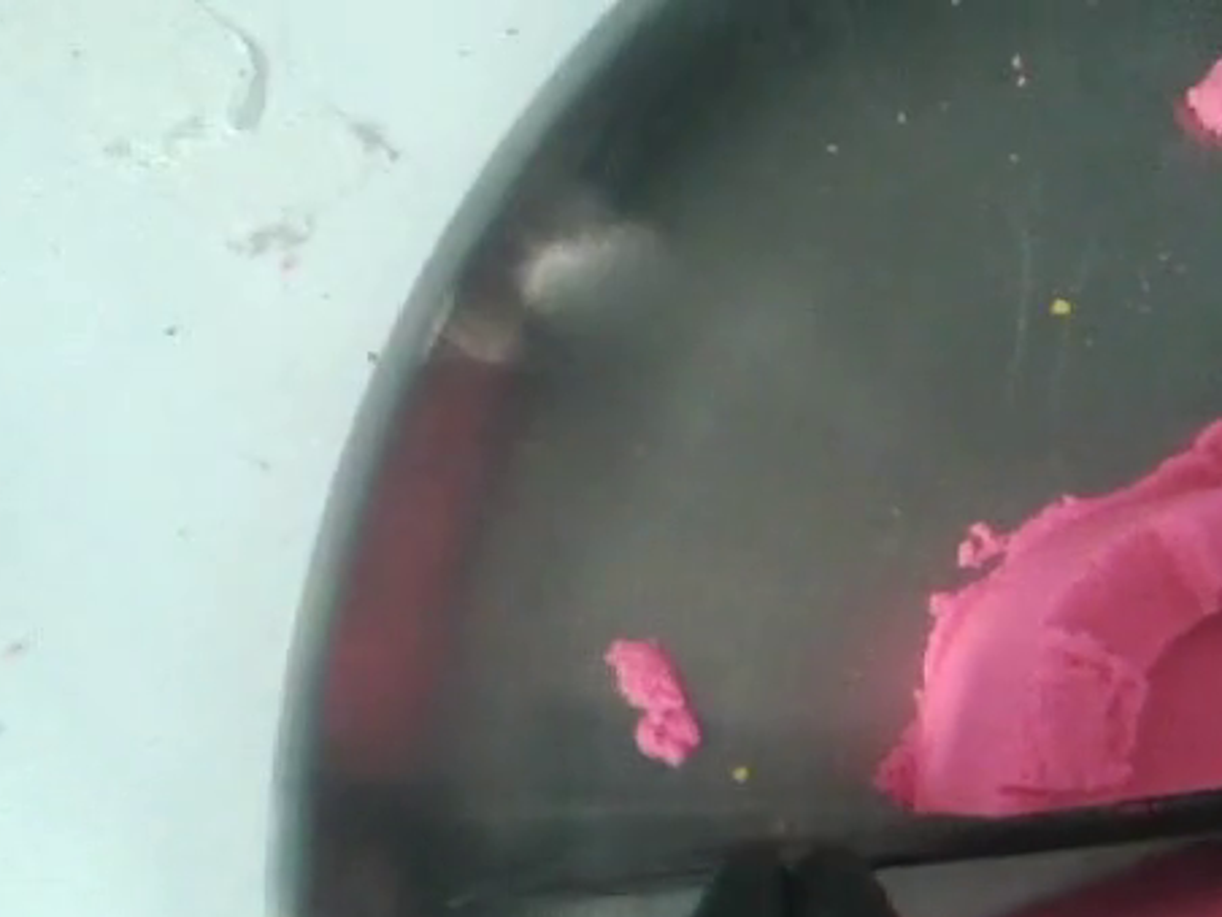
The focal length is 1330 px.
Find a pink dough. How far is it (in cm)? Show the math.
Position in the image: (666, 731)
Endpoints: (634, 643), (679, 765)
Apparent size = √((679 - 634)² + (765 - 643)²) = 130 px
Real size ≈ 1.5 cm
Distance = focal length × real size / apparent size = 1330 × 1.5 / 130 = 15.3 cm
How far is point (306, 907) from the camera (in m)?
0.14
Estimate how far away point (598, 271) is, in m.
0.15
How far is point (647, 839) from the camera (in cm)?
14.6
